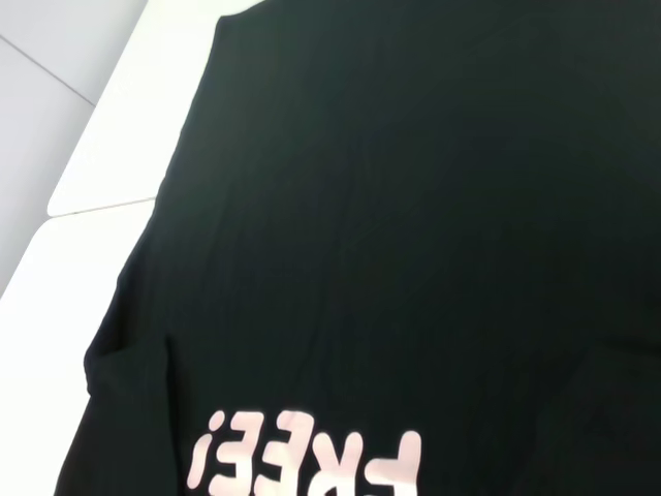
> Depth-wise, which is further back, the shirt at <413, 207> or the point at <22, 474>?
point at <22, 474>
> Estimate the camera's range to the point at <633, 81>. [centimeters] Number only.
35.0
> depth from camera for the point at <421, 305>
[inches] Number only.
14.3
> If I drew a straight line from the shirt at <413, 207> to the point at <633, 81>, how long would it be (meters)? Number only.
0.143
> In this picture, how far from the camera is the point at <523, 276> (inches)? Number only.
13.0
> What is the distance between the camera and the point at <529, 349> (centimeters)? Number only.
30.9
